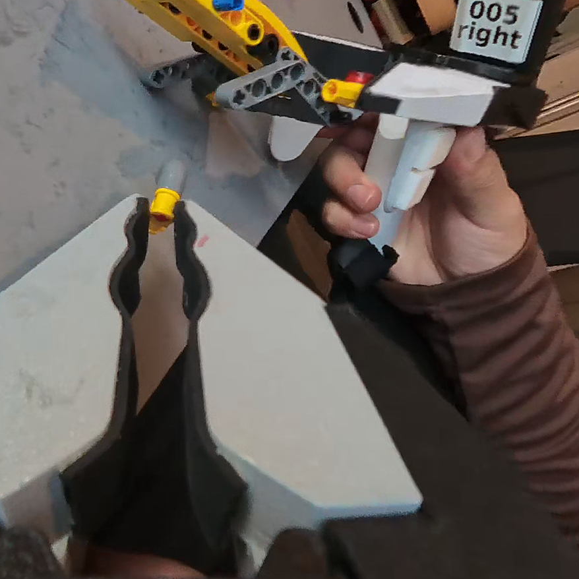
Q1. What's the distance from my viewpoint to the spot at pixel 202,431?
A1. About 2.9in.

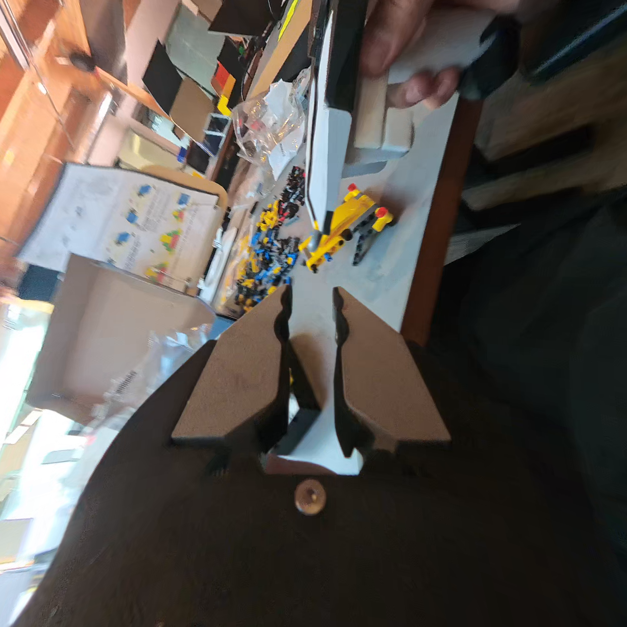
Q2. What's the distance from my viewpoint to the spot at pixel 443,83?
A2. About 6.5in.

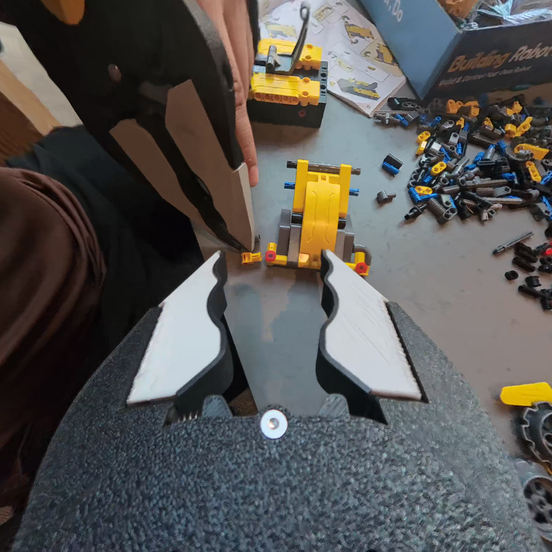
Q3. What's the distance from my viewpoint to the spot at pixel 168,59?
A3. About 3.8in.

